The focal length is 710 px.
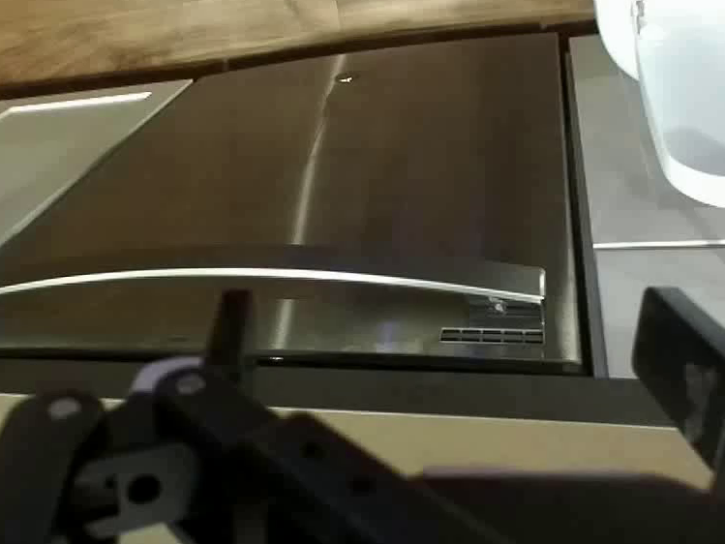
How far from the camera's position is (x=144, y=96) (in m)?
1.22

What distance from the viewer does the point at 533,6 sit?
1190 mm

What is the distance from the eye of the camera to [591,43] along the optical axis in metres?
1.03

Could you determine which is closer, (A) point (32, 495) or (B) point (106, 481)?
(A) point (32, 495)

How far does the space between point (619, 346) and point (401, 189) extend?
12.09 inches

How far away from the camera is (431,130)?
86.1 centimetres

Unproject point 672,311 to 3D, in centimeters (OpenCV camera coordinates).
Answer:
(6.3, 0.8, 15.0)

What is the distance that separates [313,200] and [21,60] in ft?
3.35

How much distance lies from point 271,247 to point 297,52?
0.84 meters

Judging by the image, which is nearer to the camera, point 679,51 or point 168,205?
point 679,51

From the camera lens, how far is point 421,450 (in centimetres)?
46.0

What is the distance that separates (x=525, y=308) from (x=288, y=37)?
0.94m

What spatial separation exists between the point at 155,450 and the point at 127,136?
1015 mm

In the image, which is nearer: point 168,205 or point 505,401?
point 505,401

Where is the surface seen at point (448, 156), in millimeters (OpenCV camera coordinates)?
(94, -128, 788)

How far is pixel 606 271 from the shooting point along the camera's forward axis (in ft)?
1.86

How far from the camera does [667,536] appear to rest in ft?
0.29

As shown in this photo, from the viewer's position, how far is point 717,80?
535 mm

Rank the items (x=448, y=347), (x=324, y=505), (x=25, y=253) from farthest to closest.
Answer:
(x=25, y=253) → (x=448, y=347) → (x=324, y=505)

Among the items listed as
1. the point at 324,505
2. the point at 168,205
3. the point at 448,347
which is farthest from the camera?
the point at 168,205

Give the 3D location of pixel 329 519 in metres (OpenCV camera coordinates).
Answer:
(-0.004, 0.028, 0.081)

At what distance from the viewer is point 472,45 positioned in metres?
1.13

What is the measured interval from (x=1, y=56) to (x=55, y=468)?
160.3 centimetres
